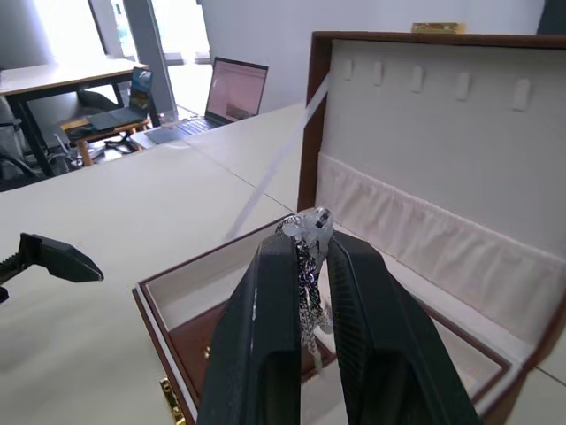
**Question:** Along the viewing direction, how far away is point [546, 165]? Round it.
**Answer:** about 19 cm

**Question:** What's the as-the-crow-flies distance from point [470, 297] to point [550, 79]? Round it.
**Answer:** about 14 cm

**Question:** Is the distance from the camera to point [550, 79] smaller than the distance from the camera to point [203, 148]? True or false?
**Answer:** true

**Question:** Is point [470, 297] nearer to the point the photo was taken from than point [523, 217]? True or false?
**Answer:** false

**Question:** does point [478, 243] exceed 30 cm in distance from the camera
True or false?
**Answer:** false

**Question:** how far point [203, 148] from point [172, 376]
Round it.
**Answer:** about 54 cm

